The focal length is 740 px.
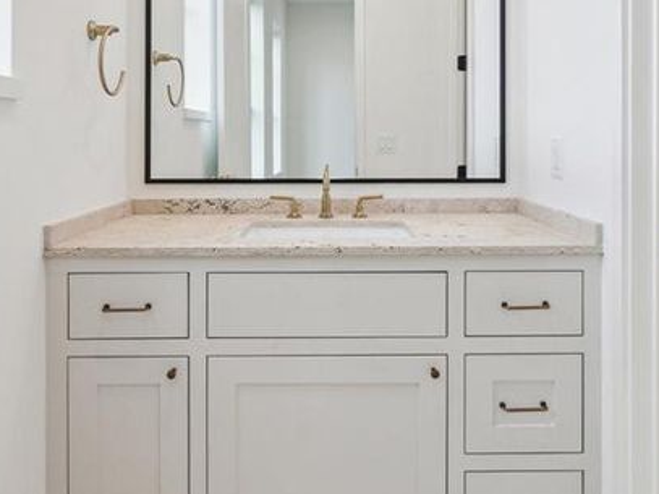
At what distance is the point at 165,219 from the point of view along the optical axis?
2.21 metres

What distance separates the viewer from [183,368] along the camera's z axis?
1.70 metres

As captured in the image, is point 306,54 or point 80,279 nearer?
point 80,279

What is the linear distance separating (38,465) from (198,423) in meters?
0.34

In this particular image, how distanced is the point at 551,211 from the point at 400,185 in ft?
1.74

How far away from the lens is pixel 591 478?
5.69ft

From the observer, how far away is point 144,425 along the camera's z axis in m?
1.71

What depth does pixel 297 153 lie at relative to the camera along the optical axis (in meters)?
2.32

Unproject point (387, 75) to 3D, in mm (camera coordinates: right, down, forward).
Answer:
(185, -548, 2308)

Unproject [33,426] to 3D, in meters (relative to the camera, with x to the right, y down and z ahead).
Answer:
(-0.62, 0.37, 1.60)

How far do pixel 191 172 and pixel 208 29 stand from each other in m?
0.45

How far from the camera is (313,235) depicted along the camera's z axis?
2.04 m

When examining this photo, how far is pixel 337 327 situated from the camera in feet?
5.61

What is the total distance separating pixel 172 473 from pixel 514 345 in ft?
2.69

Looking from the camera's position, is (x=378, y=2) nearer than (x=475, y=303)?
No

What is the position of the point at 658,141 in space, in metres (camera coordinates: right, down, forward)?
(0.64, -0.21, 1.44)

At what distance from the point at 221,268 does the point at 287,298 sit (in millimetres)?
166

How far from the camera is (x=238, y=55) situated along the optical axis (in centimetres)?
229

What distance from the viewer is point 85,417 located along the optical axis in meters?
1.69

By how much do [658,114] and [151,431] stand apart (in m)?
1.27

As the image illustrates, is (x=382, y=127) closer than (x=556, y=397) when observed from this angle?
No
